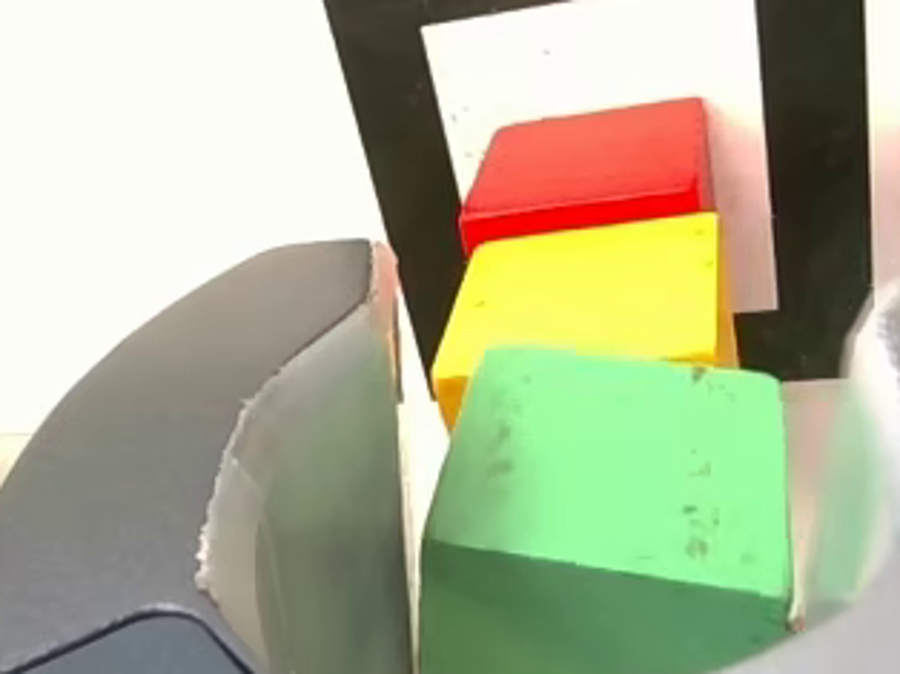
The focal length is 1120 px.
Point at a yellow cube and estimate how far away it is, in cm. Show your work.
Pixel: (637, 291)
Opposite edges: (443, 339), (723, 279)
Size in the image = √((723 - 443)² + (339 - 279)²) = 286 px
True size ≈ 4.2 cm
Distance = focal length · true size / size in the image = 1120 · 4.2 / 286 = 16.4 cm
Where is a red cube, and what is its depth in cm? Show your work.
Pixel: (611, 167)
Opposite edges: (471, 192), (705, 150)
Size in the image = √((705 - 471)² + (192 - 150)²) = 238 px
True size ≈ 4.1 cm
Distance = focal length · true size / size in the image = 1120 · 4.1 / 238 = 19.3 cm
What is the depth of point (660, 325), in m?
0.156
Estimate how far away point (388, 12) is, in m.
0.217
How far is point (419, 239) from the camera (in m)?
0.243
